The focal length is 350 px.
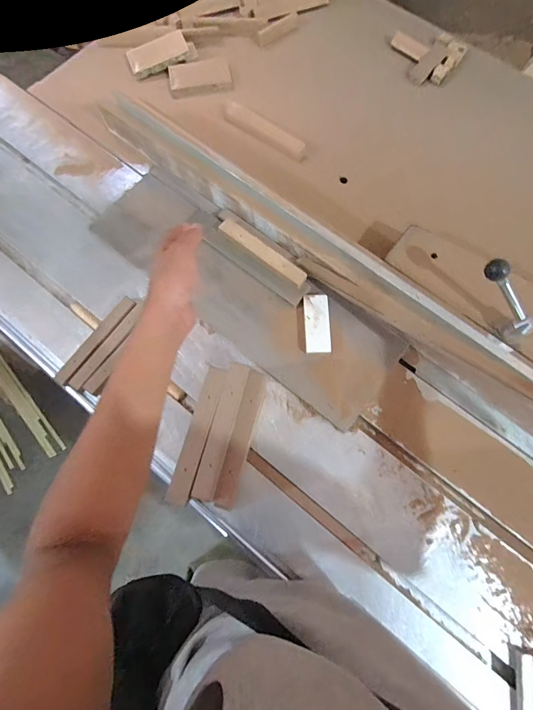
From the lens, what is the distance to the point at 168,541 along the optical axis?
129.7 centimetres

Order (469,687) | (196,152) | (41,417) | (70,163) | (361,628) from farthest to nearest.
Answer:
(41,417), (70,163), (196,152), (469,687), (361,628)

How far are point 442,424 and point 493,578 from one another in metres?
0.220

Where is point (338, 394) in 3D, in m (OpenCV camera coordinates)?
(0.117, 0.065, 0.558)

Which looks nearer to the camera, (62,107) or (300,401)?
(300,401)

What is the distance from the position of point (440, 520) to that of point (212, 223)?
0.608m

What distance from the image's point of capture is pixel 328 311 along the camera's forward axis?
572mm

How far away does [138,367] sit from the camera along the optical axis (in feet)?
1.096

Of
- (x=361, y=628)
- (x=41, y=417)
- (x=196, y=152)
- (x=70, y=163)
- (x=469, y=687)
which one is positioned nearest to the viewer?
(x=361, y=628)

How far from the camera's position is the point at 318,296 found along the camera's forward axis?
0.586m

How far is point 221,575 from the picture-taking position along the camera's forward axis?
52.1 cm

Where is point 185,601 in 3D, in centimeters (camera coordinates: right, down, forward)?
(-10.3, 31.3, 43.8)

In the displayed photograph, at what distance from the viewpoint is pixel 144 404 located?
33.2 cm

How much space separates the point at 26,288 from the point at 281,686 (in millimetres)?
666

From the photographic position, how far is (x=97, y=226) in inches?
24.58

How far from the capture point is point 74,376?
21.92 inches

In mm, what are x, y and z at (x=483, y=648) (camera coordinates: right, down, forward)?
(299, 406, 477)

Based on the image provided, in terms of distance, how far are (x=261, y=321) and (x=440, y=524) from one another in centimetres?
41.6

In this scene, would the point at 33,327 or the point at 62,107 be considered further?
the point at 62,107

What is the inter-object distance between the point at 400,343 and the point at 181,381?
0.369 meters

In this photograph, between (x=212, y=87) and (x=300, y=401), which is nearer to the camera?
(x=300, y=401)

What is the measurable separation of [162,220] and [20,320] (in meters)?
0.299

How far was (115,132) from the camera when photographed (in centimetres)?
68.3
